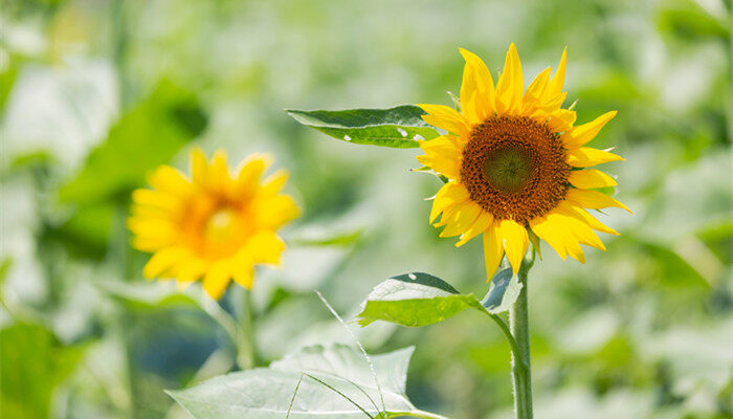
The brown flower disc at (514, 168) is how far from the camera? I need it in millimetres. It's roughly 815 mm from the lens.
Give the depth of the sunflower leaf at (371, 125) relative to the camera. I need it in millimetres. I'd say 788 mm.
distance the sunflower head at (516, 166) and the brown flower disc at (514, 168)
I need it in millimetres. 3 mm
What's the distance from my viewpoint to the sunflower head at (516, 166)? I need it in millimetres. The depth is 817 mm.
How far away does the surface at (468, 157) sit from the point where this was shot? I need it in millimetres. I'd estimate 805 mm.
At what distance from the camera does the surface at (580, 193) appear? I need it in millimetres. It's about 800 mm away.
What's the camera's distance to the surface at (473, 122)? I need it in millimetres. About 808 mm.
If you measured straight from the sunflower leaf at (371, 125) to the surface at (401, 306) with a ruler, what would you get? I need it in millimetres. It's about 130 mm.
